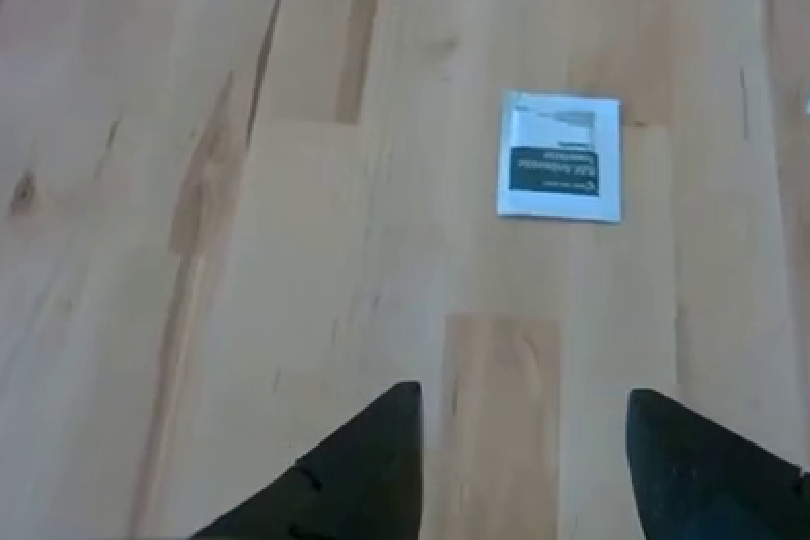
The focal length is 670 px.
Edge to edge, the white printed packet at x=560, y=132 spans 4.9 cm.
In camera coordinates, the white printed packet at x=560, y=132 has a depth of 27.7 cm.
